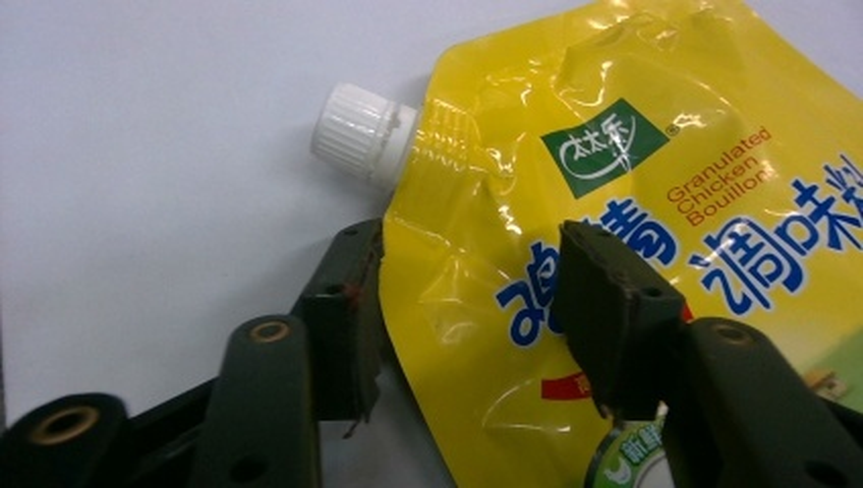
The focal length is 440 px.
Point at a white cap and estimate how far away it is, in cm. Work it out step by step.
Pixel: (363, 131)
Endpoints: (350, 171), (379, 97)
Size in the image = √((379 − 350)² + (171 − 97)²) = 79 px
True size ≈ 2.0 cm
Depth = focal length × true size ÷ size in the image = 440 × 2.0 ÷ 79 = 11.1 cm
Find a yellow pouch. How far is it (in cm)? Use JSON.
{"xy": [636, 116], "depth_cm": 10.5}
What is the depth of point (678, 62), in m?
0.114
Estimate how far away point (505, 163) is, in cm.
9.6
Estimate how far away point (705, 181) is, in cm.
9.7
